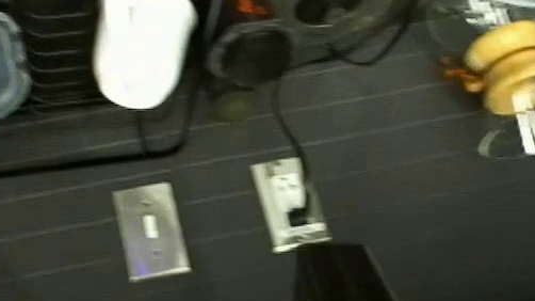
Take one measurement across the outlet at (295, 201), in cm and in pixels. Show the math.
Physical size ≈ 6.6 cm
Endpoints: (262, 210), (314, 196)
Apparent size = √((314 - 262)² + (210 - 196)²) = 54 px
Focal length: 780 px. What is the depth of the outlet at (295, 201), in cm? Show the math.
Depth = focal length · physical size / apparent size = 780 · 6.6 / 54 = 95.3 cm
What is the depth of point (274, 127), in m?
0.968
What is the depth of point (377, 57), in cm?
101.8
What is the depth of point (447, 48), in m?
1.025
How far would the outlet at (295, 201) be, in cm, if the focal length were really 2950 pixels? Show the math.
Depth = focal length · physical size / apparent size = 2950 · 6.6 / 54 = 360.6 cm
